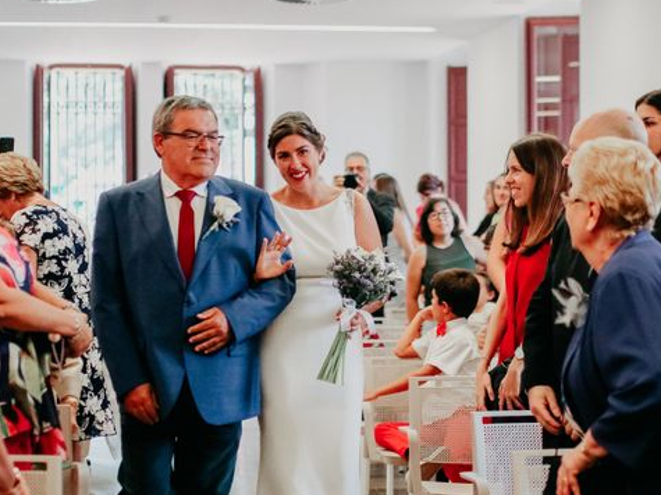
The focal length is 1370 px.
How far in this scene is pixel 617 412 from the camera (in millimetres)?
2995

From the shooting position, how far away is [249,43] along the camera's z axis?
57.3 ft

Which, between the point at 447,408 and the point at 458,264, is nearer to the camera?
the point at 447,408

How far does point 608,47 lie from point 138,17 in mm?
5490

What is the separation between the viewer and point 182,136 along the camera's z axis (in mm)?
4503

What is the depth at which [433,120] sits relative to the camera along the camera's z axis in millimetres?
19461

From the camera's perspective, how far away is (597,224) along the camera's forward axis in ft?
10.3

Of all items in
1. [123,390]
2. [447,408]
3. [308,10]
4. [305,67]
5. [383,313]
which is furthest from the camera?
[305,67]

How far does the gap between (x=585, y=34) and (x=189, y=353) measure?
8.78 metres

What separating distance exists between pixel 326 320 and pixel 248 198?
572mm

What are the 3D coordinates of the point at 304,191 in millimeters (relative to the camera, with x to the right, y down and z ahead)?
(-95, -203, 4955)

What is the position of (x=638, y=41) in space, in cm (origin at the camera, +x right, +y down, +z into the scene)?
(248, -167, 1105)

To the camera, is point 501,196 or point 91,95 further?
point 91,95

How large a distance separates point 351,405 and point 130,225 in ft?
3.51

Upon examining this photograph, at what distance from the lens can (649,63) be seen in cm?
1085

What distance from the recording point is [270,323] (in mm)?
4735

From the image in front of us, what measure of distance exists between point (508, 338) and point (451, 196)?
13920 mm

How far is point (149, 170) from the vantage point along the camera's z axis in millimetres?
19816

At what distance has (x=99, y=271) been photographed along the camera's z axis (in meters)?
4.44

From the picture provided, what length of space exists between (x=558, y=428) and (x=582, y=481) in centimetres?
48

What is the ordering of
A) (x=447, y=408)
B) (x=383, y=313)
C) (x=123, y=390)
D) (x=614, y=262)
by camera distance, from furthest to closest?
(x=383, y=313)
(x=447, y=408)
(x=123, y=390)
(x=614, y=262)

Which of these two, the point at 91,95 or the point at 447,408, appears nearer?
the point at 447,408

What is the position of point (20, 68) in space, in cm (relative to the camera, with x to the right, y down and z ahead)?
(-436, -251, 1940)
